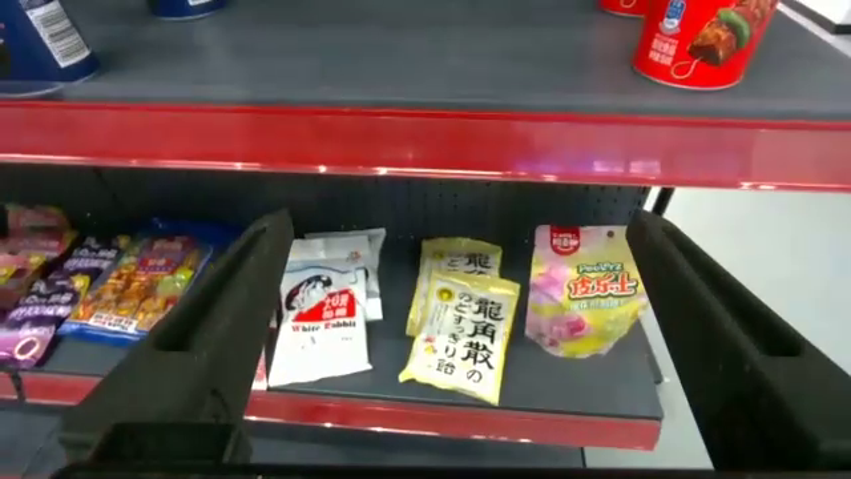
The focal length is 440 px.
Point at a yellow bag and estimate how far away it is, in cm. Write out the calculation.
Location: (456, 361)
Edges: (423, 323), (507, 343)
Size in the image = √((507 − 423)² + (343 − 323)²) = 86 px
Physical size ≈ 12.0 cm
Distance from the camera = focal length × physical size ÷ size in the image = 440 × 12.0 ÷ 86 = 61.4 cm
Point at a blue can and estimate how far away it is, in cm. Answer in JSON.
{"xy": [48, 59], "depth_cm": 27.6}
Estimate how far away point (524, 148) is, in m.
0.262
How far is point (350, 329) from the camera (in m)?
0.618
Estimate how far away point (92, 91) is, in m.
0.284
